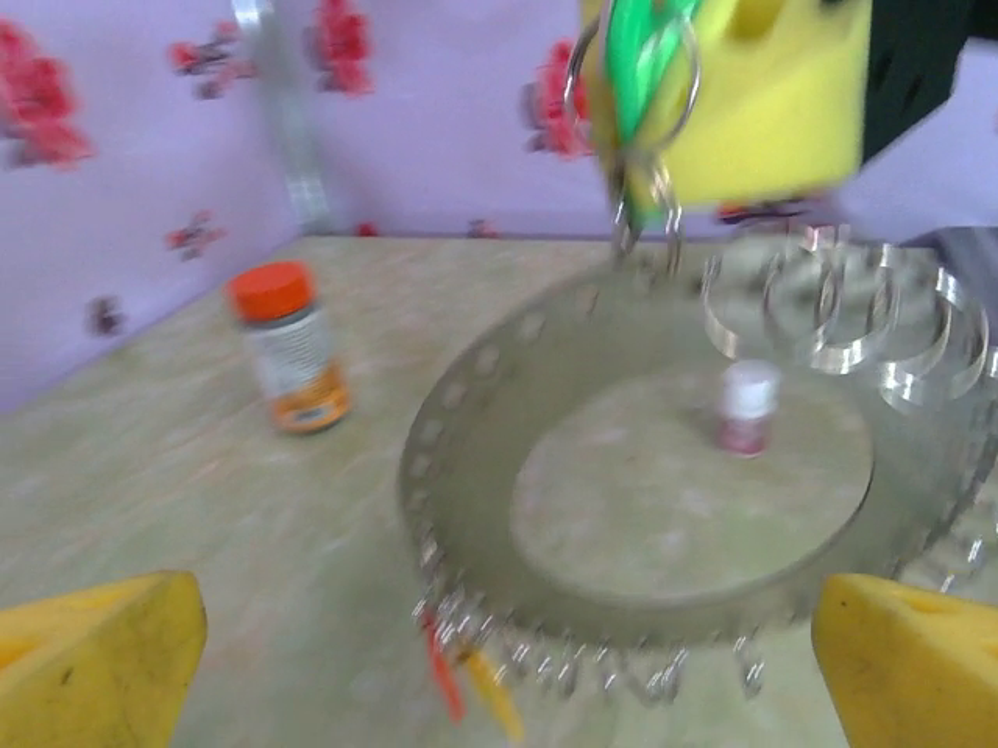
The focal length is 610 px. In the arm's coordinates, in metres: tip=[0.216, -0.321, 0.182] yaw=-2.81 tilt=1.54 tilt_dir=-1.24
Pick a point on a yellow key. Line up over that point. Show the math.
Yellow key: pixel (493, 698)
Going straight down, the gripper lands: below the picture
Error right in the picture ≈ -0.028 m
Error up in the picture ≈ 0.079 m
Picture right, in the arm's axes = (cos(yaw), sin(yaw)) = (cos(-2.81), sin(-2.81)) = (-0.946, -0.326)
Picture up, in the arm's axes = (-sin(yaw), cos(yaw)) = (0.326, -0.946)
Move = error right · picture right + error up · picture up = -0.028 · (-0.946, -0.326) + 0.079 · (0.326, -0.946) = (0.052, -0.066) m
New position = tip + move = (0.216, -0.321) + (0.052, -0.066) = (0.268, -0.387) m
Length of the move = √(0.052² + (-0.066)²) = 0.084 m
Lined up to begin with (within 0.02 m)? 0.084 ≥ 0.02, so no
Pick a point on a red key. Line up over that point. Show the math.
Red key: pixel (438, 670)
Going straight down, the gripper lands: below the picture
Error right in the picture ≈ -0.052 m
Error up in the picture ≈ 0.093 m
Picture right, in the arm's axes = (cos(yaw), sin(yaw)) = (cos(-2.81), sin(-2.81)) = (-0.946, -0.326)
Picture up, in the arm's axes = (-sin(yaw), cos(yaw)) = (0.326, -0.946)
Move = error right · picture right + error up · picture up = -0.052 · (-0.946, -0.326) + 0.093 · (0.326, -0.946) = (0.080, -0.071) m
New position = tip + move = (0.216, -0.321) + (0.080, -0.071) = (0.296, -0.392) m
Length of the move = √(0.080² + (-0.071)²) = 0.107 m
Lined up to begin with (within 0.02 m)? 0.107 ≥ 0.02, so no
